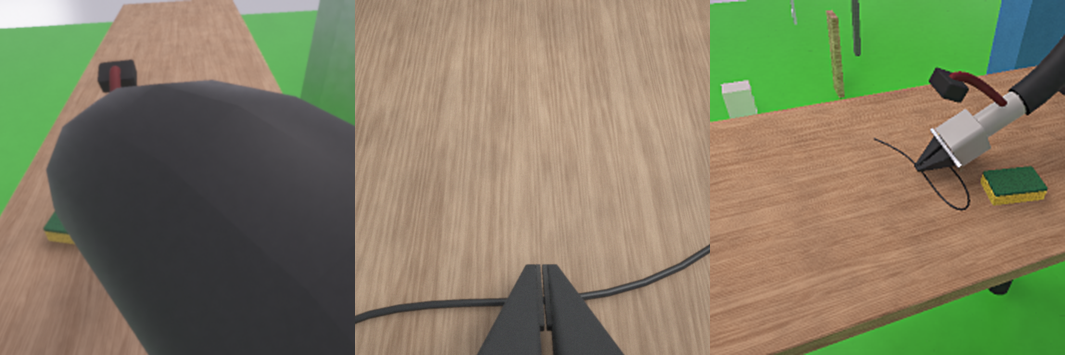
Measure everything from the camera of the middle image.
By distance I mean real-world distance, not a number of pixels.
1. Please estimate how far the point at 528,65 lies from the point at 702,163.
About 126 mm, straight-line.
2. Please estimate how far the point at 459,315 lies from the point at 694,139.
About 170 mm, straight-line.
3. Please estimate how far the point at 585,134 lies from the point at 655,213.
About 61 mm, straight-line.
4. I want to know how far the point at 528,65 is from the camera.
214 mm or so.
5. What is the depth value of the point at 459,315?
145 mm from the camera.
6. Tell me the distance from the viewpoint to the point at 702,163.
Roughly 193 mm from the viewpoint.
